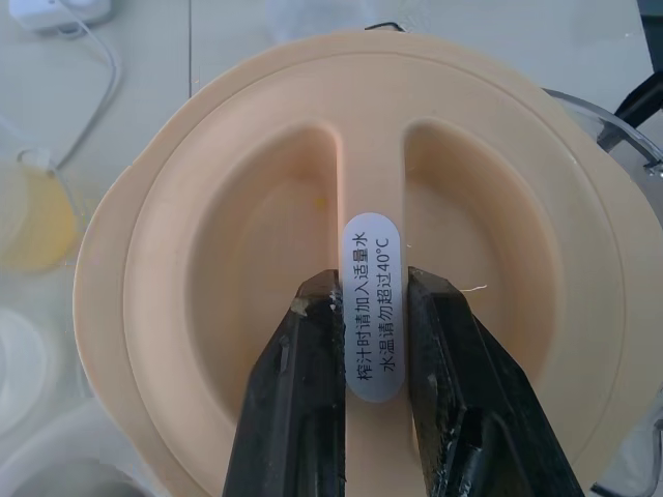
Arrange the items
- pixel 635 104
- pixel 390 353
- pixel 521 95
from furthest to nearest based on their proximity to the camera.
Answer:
pixel 635 104 → pixel 521 95 → pixel 390 353

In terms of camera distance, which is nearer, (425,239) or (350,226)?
(350,226)

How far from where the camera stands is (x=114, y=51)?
373 millimetres

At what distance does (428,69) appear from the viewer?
0.11 metres

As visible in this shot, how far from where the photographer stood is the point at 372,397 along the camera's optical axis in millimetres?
86

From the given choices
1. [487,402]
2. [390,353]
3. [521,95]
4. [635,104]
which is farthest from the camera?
[635,104]

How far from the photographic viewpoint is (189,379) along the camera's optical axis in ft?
0.31

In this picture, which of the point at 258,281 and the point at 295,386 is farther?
the point at 258,281

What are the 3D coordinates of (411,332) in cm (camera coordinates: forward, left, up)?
(8.6, -1.7, -1.7)

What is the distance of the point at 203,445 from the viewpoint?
0.09 m

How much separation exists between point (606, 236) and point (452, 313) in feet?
0.17

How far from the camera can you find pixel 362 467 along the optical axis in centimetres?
8.9

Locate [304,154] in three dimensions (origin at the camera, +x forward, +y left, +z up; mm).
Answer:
(112, 7, 26)

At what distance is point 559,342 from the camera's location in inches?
3.77

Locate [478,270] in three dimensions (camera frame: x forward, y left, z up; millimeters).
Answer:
(114, -41, -6)

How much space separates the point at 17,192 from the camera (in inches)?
11.23

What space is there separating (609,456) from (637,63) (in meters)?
0.34

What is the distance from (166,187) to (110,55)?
34.8 cm

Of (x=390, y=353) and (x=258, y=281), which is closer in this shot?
(x=390, y=353)

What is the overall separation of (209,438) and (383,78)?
0.324ft

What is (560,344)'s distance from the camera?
0.10m

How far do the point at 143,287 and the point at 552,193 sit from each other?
0.10 metres
